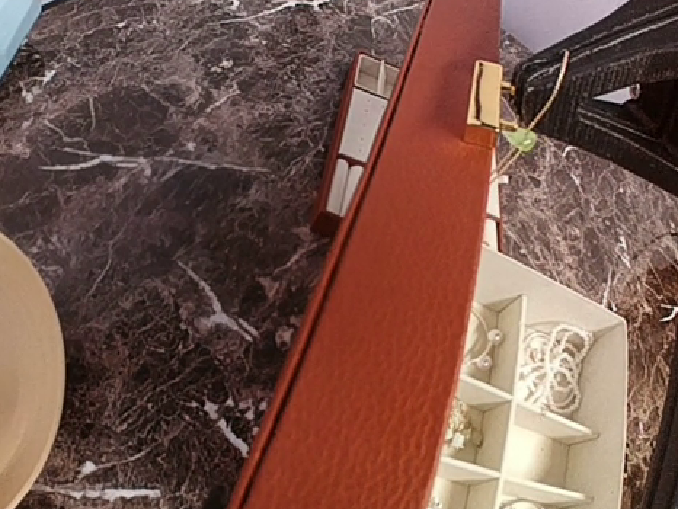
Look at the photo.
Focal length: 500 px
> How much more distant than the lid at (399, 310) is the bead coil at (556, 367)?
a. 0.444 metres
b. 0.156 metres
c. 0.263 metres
c. 0.263 metres
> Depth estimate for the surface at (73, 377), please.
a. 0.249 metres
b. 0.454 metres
a. 0.249 metres
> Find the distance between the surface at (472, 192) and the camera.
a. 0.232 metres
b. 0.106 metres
b. 0.106 metres
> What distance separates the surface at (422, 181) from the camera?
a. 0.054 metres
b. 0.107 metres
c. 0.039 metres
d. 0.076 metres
b. 0.107 metres
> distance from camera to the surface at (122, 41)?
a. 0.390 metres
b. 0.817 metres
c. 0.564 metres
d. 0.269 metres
a. 0.390 metres
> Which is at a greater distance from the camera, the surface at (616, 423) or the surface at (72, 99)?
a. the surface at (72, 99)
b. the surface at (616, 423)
a. the surface at (72, 99)
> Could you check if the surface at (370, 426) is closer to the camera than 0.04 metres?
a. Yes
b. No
b. No
